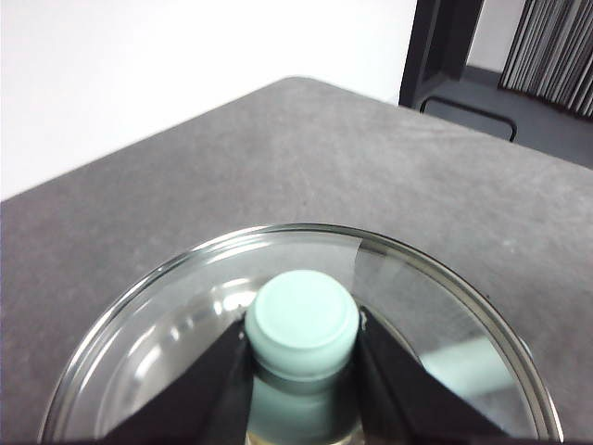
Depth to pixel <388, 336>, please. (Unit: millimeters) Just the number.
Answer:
100
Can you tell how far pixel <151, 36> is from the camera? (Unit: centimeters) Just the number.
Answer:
59.1
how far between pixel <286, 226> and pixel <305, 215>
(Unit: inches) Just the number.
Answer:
13.6
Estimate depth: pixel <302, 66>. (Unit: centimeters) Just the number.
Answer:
92.8
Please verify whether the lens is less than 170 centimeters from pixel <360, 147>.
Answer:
yep
